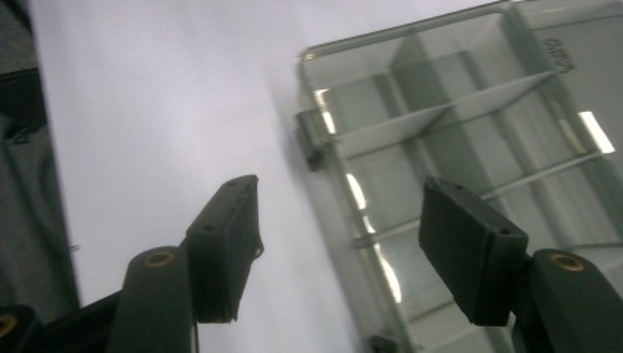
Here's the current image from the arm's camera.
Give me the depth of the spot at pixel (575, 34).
~23.1 centimeters.
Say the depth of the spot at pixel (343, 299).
~17.0 centimeters.
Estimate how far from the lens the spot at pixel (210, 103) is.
~19.1 centimeters.
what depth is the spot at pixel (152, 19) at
~20.2 centimeters.
